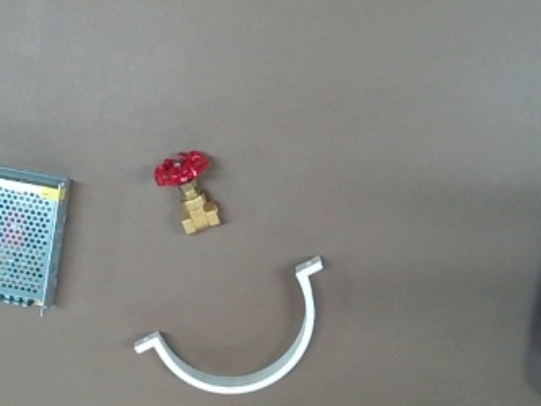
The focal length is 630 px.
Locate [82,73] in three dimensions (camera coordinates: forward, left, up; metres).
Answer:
(0.587, 0.179, 0.123)

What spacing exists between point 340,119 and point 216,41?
0.447ft

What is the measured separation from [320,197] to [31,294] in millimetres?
293

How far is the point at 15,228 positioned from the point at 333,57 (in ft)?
1.107

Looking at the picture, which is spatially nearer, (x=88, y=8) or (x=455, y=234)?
(x=88, y=8)

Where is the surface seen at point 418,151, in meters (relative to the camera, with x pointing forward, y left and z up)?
(0.607, -0.138, 0.048)

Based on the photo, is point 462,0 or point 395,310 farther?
point 395,310

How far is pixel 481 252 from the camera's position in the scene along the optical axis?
623 millimetres

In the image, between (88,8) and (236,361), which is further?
(236,361)

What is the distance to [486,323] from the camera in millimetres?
633

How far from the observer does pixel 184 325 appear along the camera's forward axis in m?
0.623

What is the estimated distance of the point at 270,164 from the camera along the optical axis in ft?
1.982

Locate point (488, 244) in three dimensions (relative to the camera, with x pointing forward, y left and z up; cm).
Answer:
(62.2, -20.7, -4.0)

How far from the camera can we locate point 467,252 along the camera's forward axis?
62.2 cm

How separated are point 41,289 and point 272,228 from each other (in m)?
0.229

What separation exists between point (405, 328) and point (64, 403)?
13.99 inches

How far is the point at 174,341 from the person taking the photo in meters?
0.626

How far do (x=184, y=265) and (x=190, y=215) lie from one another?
60 mm

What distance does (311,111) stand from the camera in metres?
0.599

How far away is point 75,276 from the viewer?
61.3cm

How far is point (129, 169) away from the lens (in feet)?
1.970
